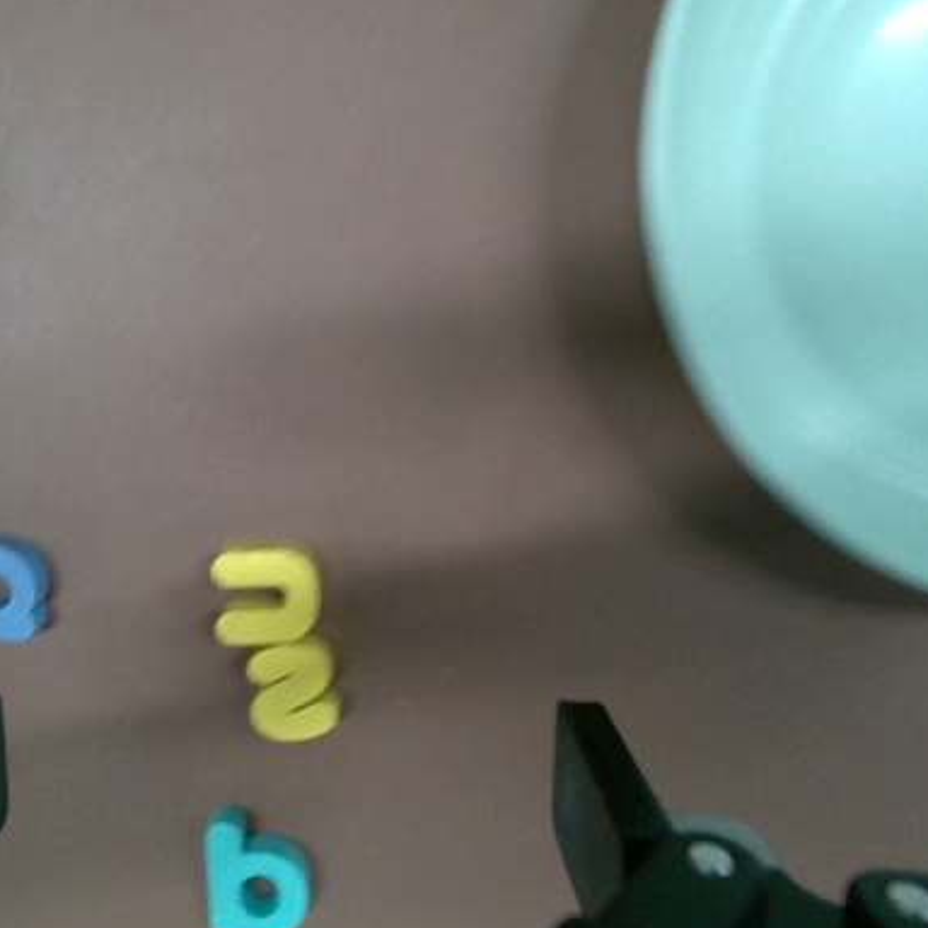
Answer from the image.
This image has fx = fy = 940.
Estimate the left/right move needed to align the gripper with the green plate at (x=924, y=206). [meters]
0.139 meters to the right to line up with the green plate at (x=924, y=206).
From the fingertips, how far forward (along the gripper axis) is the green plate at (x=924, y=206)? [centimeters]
The green plate at (x=924, y=206): 5.2 centimeters.
